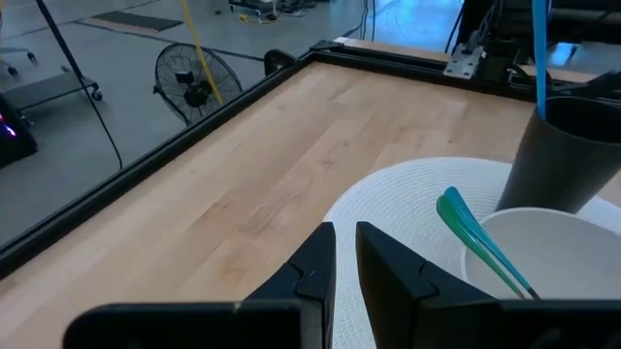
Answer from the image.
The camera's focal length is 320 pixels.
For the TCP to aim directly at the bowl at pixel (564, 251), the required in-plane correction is 7.7 inches to the right and 3.5 inches down.
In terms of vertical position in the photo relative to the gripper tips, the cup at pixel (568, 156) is further up.
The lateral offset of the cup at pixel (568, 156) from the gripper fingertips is 7.4 inches to the right.
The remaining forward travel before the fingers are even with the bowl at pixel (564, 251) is 4.8 inches.
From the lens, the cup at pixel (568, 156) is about 9.6 inches away.
